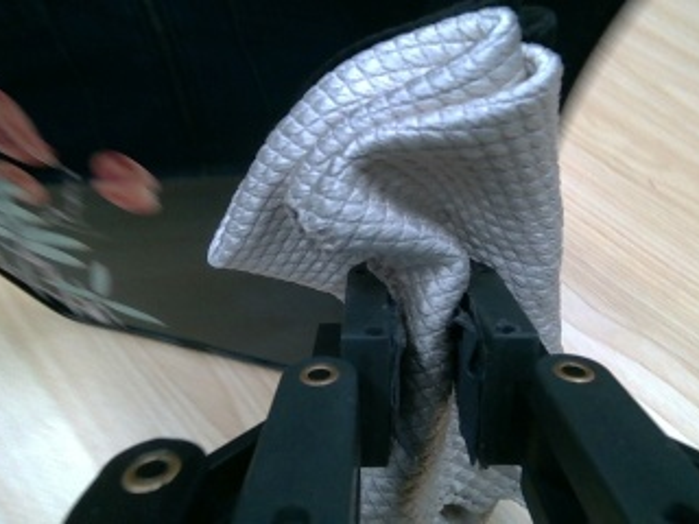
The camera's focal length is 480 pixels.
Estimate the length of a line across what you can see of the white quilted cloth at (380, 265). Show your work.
Actual span ≈ 6.7 cm
Edges: (215, 265), (558, 265)
Span in the image = 558 − 215 = 343 px
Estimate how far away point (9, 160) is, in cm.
11.6
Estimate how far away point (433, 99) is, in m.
0.07
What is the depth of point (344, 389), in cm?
6.4
